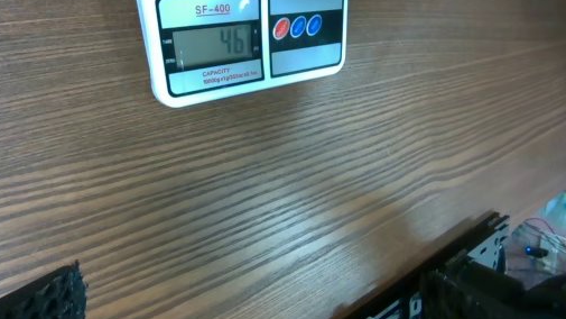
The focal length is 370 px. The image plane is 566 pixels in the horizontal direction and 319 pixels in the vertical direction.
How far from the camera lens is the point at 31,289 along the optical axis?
7.4cm

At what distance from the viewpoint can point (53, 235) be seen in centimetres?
19.5

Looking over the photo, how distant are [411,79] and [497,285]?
243 millimetres

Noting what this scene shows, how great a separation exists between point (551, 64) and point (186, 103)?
0.583 metres

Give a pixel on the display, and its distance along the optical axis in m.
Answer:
(211,44), 0.211 m

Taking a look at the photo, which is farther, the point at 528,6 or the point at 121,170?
the point at 528,6

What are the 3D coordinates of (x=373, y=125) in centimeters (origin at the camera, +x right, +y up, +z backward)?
(8.3, 3.2, -34.1)

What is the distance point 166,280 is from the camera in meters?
0.243

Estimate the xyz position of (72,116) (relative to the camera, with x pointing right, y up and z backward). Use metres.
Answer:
(-0.114, 0.023, -0.190)

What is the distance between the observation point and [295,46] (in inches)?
9.85

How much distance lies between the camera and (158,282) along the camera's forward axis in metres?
0.240

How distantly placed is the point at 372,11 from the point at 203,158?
193 mm

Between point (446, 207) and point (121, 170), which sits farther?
point (446, 207)

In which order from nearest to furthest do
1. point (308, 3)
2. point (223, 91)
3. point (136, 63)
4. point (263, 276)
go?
1. point (136, 63)
2. point (223, 91)
3. point (308, 3)
4. point (263, 276)

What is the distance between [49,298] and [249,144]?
19.2cm

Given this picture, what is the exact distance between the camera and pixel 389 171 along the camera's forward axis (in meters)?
0.369

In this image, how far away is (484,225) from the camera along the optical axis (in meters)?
0.519

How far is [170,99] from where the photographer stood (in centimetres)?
20.6
